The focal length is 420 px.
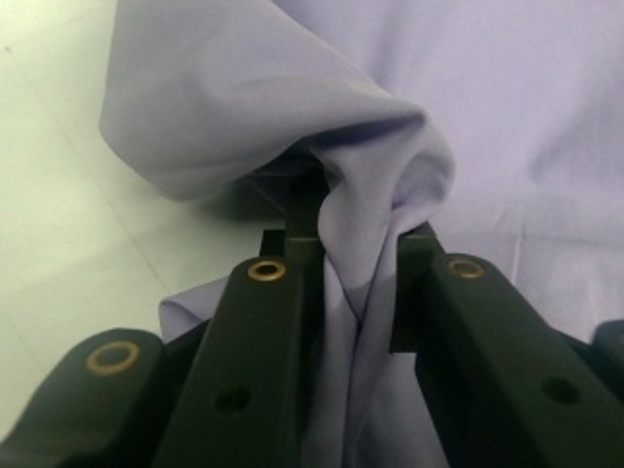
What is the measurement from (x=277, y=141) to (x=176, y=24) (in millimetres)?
33

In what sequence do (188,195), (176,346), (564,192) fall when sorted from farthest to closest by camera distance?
(564,192), (188,195), (176,346)

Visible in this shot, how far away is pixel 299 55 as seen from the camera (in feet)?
0.284

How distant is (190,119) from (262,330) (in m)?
0.045

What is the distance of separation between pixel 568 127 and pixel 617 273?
42 mm

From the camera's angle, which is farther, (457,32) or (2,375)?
(457,32)

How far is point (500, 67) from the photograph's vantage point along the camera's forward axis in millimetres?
113

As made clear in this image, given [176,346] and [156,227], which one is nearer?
[176,346]

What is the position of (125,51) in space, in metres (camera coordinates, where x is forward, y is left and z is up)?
(0.087, 0.038, 0.038)

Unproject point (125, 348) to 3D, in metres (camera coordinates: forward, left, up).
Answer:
(0.063, 0.027, -0.017)

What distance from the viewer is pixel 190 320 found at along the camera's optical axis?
3.44 inches

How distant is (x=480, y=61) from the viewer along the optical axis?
111mm

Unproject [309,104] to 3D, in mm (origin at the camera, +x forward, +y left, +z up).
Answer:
(83, 1, 25)

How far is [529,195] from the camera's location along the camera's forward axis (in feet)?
0.364

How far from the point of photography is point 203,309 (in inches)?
3.44

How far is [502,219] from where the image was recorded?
0.356 feet

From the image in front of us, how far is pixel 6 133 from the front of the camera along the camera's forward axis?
0.091 meters

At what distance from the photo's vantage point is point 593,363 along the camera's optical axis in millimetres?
64

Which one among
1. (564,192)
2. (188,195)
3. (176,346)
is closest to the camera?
(176,346)

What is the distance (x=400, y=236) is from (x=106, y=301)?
0.212 feet

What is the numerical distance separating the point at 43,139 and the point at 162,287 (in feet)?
0.136

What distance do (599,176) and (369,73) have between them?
0.238ft

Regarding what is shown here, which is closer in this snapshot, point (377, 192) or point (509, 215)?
point (377, 192)
